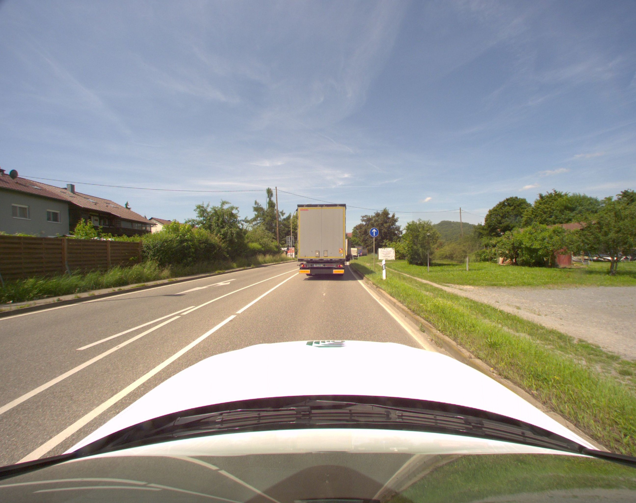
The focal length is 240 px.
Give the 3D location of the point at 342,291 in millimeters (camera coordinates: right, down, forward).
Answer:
(786, 1560, 9098)

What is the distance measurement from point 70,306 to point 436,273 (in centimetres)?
1816

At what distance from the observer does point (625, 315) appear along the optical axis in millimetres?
6567

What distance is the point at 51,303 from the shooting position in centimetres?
685

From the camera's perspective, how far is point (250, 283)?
1158 centimetres

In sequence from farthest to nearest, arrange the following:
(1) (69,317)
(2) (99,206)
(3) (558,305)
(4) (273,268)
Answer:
(2) (99,206)
(4) (273,268)
(3) (558,305)
(1) (69,317)

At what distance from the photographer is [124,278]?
10.7 meters

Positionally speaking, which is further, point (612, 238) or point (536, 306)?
point (612, 238)

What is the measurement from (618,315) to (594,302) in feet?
6.60

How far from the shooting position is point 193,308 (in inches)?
256

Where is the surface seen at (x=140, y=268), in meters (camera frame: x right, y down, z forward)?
(-8.81, 0.88, 11.56)

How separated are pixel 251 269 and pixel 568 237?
23.2 m

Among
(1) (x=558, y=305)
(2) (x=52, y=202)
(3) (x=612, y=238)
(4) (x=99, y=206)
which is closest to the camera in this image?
(1) (x=558, y=305)

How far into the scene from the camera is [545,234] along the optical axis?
16.2 metres

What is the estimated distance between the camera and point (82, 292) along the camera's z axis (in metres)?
8.83

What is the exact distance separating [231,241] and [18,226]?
19845 millimetres

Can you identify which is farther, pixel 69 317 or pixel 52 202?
pixel 52 202

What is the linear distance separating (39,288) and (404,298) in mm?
11474

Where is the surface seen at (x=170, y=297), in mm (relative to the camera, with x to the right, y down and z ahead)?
(-5308, 1613, 8307)

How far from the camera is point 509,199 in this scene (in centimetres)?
5345

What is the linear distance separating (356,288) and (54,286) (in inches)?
420

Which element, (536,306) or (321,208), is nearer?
(536,306)

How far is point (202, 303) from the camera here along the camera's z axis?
7.23m
